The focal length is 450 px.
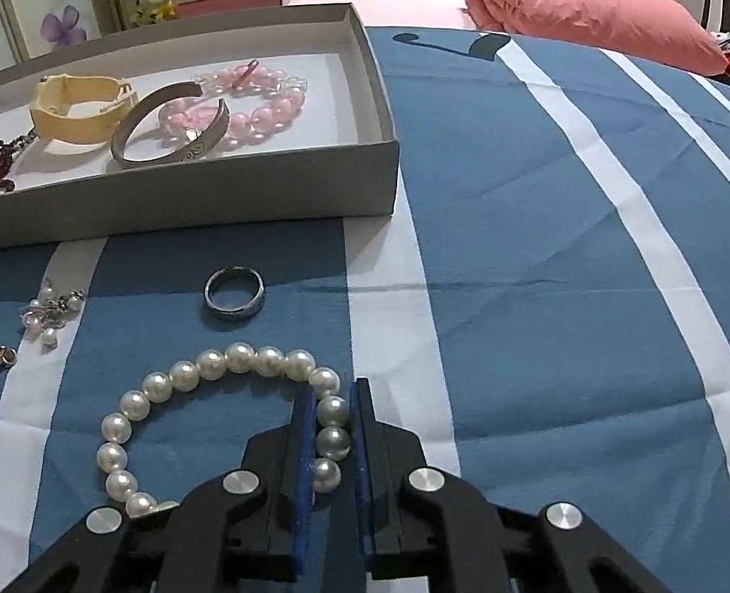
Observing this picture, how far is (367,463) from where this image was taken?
8.4cm

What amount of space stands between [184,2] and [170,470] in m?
1.98

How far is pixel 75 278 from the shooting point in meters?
0.16

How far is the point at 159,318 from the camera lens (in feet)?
0.48

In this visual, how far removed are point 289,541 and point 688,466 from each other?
0.437ft

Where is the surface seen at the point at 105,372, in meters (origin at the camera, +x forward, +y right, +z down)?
(0.132, -0.088, 0.027)

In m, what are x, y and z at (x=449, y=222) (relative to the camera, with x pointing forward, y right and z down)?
(0.179, 0.035, -0.030)

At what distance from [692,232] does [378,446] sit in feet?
0.66

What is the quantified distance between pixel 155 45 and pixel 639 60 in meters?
0.45

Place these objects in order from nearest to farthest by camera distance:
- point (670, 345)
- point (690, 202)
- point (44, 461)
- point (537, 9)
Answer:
1. point (44, 461)
2. point (670, 345)
3. point (690, 202)
4. point (537, 9)

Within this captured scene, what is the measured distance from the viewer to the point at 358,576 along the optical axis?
9.9 centimetres

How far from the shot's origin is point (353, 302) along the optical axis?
0.15 meters

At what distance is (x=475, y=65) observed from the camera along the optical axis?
0.28 meters

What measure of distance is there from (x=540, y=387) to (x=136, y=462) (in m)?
0.13

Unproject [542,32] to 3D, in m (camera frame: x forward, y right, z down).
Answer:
(0.873, 0.437, -0.622)

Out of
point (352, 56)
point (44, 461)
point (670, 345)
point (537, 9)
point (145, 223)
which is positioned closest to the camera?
point (44, 461)

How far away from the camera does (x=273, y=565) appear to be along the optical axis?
0.06 m

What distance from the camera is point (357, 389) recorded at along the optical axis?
12.0 cm

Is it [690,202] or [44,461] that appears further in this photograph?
[690,202]

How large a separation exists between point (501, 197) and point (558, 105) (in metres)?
0.12

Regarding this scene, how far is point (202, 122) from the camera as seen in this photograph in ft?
0.67

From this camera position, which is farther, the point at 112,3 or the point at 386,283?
the point at 112,3

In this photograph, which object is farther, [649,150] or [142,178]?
[649,150]
